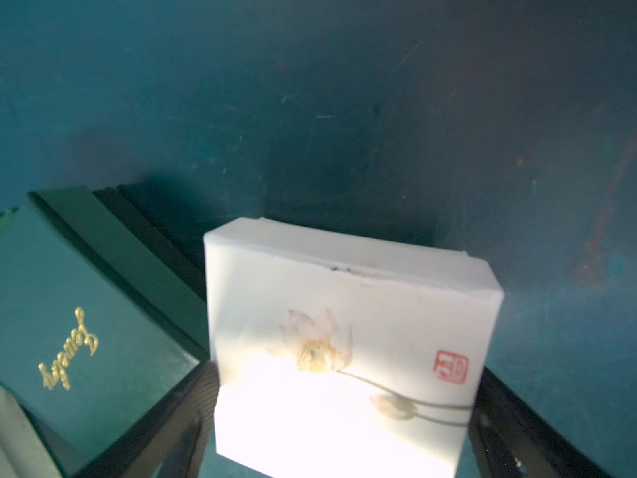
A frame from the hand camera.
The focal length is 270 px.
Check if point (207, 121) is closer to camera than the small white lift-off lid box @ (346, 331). No.
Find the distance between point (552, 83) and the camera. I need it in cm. Approx. 8.8 centimetres.
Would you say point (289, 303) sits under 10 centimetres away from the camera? Yes.
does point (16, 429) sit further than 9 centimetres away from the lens Yes.
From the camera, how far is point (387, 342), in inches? Approx. 3.1 inches.
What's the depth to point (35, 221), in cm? Approx. 9.5 centimetres.
